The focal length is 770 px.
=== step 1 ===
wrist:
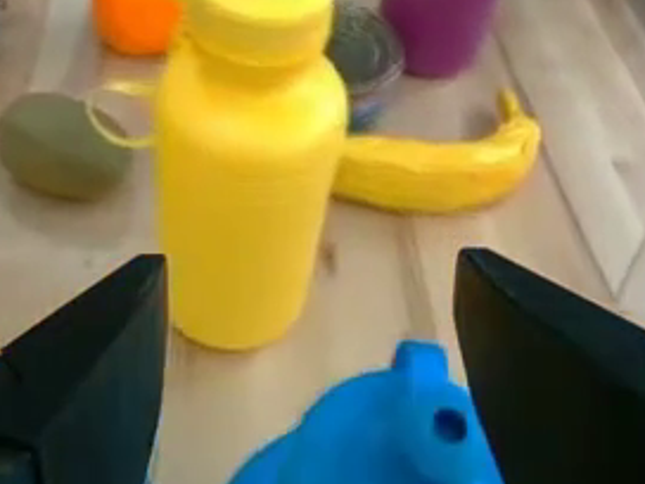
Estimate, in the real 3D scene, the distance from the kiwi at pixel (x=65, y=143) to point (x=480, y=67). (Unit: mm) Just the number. 285
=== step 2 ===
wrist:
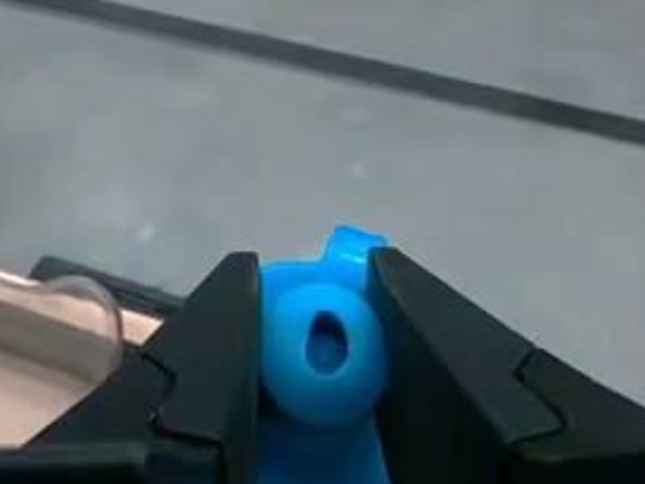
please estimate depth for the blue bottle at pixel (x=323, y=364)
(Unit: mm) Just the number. 95
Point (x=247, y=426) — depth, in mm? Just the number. 79
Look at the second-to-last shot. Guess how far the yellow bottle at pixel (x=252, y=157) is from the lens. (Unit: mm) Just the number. 263
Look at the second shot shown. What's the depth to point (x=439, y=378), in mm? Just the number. 76
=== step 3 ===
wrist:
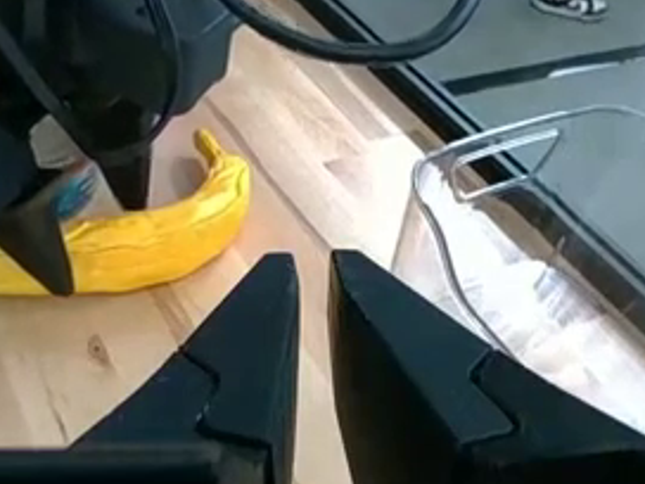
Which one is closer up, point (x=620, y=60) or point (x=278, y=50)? point (x=278, y=50)
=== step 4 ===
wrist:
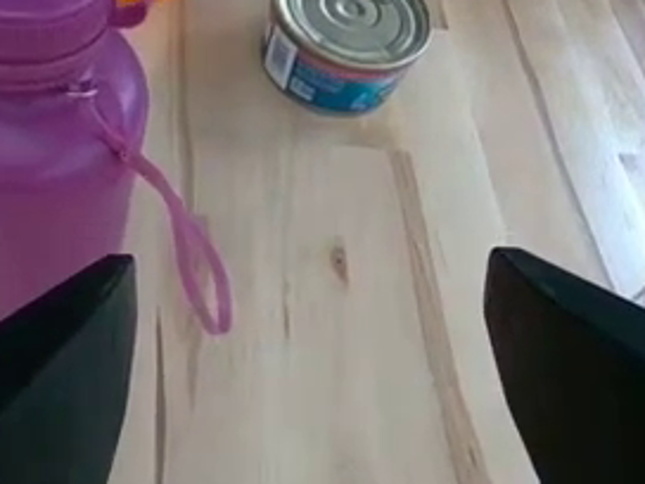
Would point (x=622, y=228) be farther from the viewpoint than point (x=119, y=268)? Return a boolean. true
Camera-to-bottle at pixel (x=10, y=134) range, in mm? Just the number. 187
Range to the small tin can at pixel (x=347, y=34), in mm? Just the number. 383
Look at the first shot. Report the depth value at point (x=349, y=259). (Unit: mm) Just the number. 402
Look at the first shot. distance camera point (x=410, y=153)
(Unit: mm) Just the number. 408
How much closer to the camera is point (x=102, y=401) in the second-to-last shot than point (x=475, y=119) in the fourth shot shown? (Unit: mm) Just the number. 101
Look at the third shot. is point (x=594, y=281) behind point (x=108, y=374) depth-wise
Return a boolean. true
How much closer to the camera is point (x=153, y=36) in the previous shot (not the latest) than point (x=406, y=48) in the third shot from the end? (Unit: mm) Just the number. 1547
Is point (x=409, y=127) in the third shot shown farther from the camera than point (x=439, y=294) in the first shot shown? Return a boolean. true
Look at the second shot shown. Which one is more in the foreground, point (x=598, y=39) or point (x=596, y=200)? point (x=596, y=200)
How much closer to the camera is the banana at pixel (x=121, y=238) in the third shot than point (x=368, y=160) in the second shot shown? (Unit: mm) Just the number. 1252
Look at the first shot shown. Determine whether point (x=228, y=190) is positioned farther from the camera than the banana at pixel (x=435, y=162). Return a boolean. false
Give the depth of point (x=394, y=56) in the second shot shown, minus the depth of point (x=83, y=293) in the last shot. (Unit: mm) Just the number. 1705
